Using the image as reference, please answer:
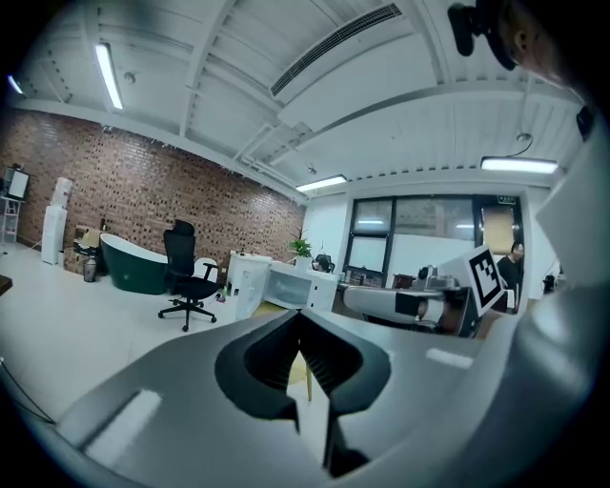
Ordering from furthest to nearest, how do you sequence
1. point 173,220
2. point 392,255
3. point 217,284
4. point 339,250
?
point 339,250
point 392,255
point 173,220
point 217,284

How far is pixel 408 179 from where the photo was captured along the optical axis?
2218mm

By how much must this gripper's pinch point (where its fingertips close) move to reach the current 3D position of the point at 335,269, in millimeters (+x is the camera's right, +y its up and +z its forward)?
(705, -538, 2948)

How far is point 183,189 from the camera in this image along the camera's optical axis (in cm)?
211.5

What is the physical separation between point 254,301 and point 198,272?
210.7 cm

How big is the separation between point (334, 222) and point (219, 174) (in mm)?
2743

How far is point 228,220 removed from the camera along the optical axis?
9.052 ft

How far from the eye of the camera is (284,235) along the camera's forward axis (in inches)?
147.03

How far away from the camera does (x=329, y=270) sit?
2.39 metres

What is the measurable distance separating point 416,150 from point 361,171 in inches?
45.01

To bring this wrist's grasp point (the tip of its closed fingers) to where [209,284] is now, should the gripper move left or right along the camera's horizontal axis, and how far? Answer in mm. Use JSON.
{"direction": "left", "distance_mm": 1152}

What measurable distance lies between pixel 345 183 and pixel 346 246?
151.6cm

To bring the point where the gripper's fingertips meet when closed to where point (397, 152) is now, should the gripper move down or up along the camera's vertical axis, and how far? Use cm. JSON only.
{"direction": "up", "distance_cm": 150.7}

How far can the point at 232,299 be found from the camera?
2312 mm

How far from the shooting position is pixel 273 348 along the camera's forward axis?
0.08 metres

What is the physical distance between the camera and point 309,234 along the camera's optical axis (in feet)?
12.73

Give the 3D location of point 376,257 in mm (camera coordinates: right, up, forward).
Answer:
(1572, -331, 2824)

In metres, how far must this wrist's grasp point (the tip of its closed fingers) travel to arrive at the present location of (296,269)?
0.79

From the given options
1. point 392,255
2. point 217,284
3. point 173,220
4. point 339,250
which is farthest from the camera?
point 339,250

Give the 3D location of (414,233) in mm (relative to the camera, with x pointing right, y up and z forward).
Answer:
(2170, 177, 2385)

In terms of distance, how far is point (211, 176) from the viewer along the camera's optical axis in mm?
2439

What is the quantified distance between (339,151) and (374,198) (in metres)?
1.46

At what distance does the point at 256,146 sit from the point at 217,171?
1.08 m

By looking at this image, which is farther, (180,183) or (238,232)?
(238,232)

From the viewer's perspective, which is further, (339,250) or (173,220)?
(339,250)

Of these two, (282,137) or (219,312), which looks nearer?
(219,312)

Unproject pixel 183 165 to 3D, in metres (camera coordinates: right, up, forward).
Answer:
(-2.213, 1.436, 2.047)
